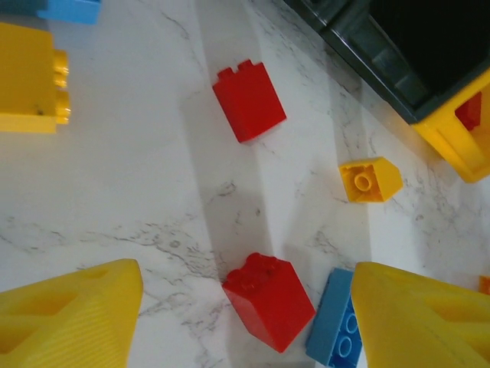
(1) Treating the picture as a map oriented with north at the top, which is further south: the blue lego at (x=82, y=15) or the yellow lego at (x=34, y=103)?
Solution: the yellow lego
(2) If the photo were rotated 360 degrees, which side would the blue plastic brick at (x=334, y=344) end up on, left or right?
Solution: right
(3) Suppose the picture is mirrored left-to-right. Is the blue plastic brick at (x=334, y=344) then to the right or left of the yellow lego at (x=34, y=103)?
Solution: left
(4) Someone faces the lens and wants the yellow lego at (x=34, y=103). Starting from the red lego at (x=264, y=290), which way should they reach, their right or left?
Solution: right
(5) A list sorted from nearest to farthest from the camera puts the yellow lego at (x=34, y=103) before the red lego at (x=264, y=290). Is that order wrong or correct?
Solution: correct
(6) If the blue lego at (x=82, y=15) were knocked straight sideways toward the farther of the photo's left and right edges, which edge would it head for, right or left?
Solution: right
